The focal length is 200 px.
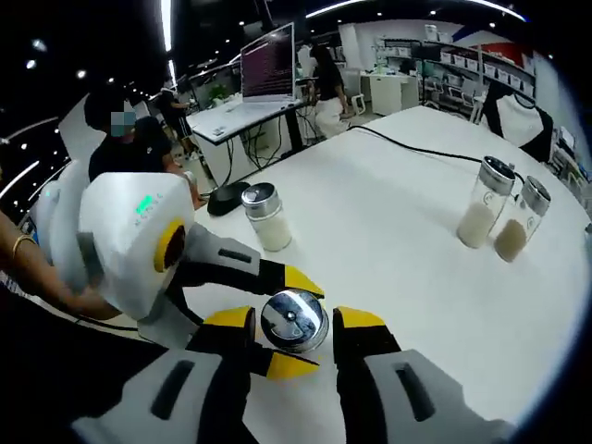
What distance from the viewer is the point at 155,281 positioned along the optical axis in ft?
0.22

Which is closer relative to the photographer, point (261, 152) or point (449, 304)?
point (449, 304)

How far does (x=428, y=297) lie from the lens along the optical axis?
17.2cm

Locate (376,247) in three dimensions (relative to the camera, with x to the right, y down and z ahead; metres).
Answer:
(0.111, 0.034, 0.240)

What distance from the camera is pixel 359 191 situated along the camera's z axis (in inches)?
12.93

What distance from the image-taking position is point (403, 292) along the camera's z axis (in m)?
0.19

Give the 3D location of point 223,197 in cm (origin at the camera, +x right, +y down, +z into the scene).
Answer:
(-13.8, -4.8, 36.7)

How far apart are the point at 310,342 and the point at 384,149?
0.46m

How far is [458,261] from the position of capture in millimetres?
188

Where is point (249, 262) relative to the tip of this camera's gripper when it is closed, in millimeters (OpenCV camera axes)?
(-45, -24, 18)

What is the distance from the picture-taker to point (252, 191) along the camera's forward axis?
23.2 centimetres

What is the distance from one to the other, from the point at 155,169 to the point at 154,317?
896 millimetres

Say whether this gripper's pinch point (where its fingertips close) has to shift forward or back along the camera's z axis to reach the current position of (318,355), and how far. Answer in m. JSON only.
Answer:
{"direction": "forward", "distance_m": 0.034}

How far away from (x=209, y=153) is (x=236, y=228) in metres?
1.69

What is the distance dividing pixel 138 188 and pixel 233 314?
0.08m

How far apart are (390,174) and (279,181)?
23.0 cm

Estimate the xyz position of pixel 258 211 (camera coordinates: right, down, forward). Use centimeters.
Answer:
(-4.0, -1.2, 22.3)

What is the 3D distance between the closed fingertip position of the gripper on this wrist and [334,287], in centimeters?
9.8

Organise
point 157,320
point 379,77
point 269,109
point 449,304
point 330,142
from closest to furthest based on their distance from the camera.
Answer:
point 157,320 < point 449,304 < point 269,109 < point 330,142 < point 379,77

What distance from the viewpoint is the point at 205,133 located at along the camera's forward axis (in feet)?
1.49

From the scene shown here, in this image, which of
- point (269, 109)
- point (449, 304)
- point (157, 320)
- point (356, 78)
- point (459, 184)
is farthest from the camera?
point (356, 78)

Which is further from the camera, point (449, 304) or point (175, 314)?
point (449, 304)

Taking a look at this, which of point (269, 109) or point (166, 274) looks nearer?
point (166, 274)

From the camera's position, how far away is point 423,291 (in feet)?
0.59

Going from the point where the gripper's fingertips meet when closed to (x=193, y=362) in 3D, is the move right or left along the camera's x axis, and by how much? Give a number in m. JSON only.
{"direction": "left", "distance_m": 0.046}

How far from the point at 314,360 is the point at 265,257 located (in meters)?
0.15

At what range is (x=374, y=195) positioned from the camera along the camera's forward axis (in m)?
0.31
